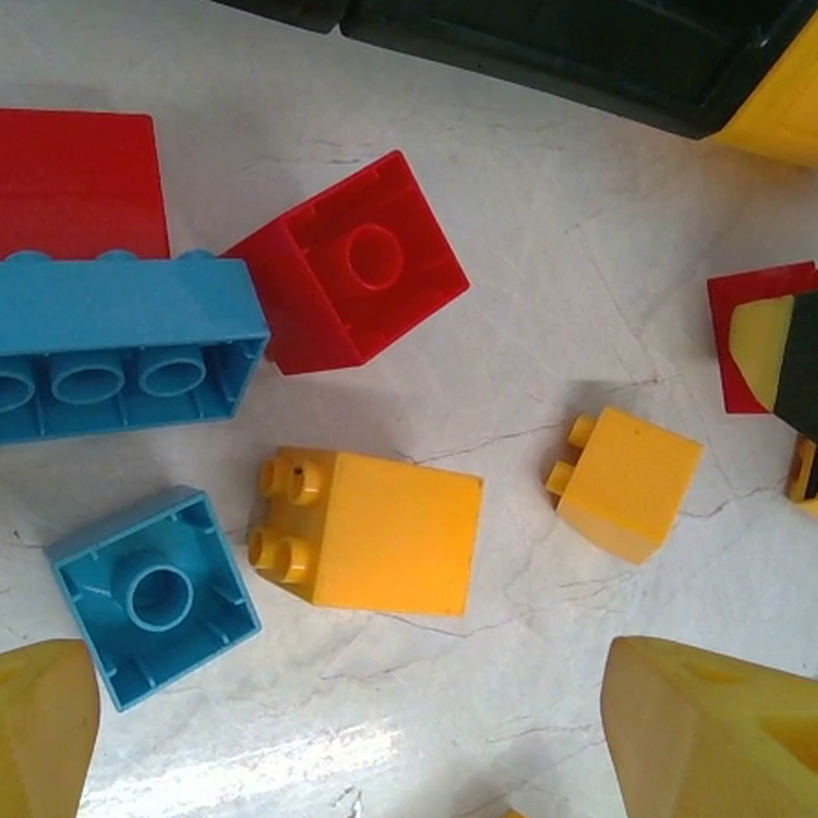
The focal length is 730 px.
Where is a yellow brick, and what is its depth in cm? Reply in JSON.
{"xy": [362, 532], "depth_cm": 15.0}
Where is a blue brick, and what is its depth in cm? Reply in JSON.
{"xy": [23, 348], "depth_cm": 11.8}
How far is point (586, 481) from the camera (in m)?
0.20
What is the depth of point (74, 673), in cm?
8.7
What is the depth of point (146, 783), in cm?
16.0
